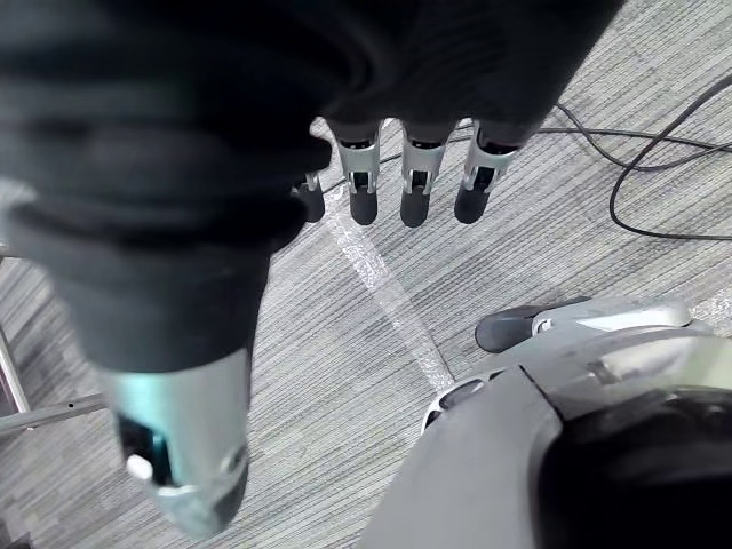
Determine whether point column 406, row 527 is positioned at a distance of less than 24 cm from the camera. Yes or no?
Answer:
yes
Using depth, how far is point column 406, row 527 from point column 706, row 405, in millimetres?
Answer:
~89 mm
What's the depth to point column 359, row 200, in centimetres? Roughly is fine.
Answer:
~17 cm
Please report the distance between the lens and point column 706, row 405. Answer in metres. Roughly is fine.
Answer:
~0.09 m
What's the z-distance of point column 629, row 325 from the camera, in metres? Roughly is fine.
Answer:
~0.24 m
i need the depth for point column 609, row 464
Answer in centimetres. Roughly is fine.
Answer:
~8 cm
